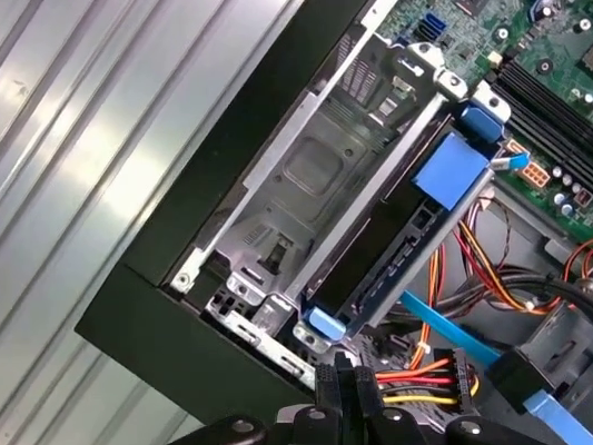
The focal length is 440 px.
distance camera the disk @ (384, 268)
[a] 0.088 meters
[b] 0.193 meters
Answer: b
What depth would a depth sensor at the camera report for the surface at (510, 423)?
[a] 0.520 meters
[b] 0.306 meters
Answer: b
Please compare the surface at (446, 373) and the surface at (323, 180) and say which is nearer to the camera.
[a] the surface at (446, 373)
[b] the surface at (323, 180)
Answer: a
I'd like to know the distance between the surface at (280, 323) and the disk @ (384, 268).
[a] 0.052 meters
[b] 0.113 meters
Answer: a
Which of these is closer to the viewer: the surface at (396, 148) or the surface at (504, 381)?
[a] the surface at (396, 148)
[b] the surface at (504, 381)
Answer: b
What's the depth to the surface at (407, 175)?
[a] 0.187 meters
[b] 0.322 meters
Answer: a
Give me the depth of the surface at (280, 323).
[a] 0.074 meters
[b] 0.045 meters
[c] 0.121 meters
[d] 0.198 meters
Answer: d
What distance separates the surface at (323, 180) from the surface at (446, 373)?
[a] 0.193 meters
[b] 0.020 meters
[c] 0.091 meters
[d] 0.043 meters
Answer: a
